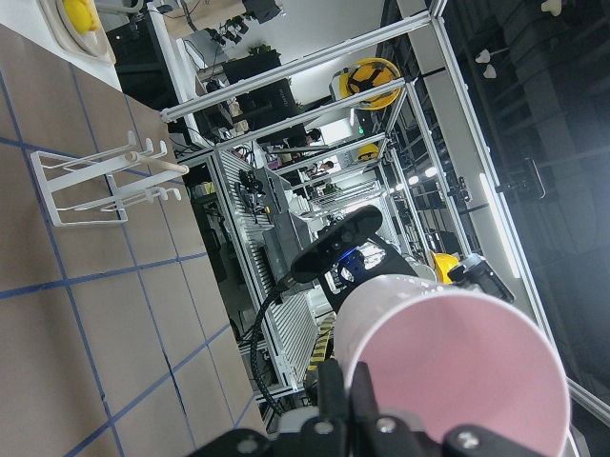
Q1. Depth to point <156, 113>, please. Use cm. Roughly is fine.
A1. approximately 140 centimetres

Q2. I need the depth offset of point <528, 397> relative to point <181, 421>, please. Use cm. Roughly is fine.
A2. approximately -78 centimetres

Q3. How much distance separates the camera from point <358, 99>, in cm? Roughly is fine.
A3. approximately 188 centimetres

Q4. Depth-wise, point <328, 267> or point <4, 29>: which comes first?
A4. point <328, 267>

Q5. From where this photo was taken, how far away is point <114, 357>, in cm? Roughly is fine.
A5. approximately 79 centimetres

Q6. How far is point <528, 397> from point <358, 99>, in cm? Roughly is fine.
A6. approximately 183 centimetres

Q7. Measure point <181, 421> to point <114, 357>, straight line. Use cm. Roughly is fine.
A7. approximately 25 centimetres

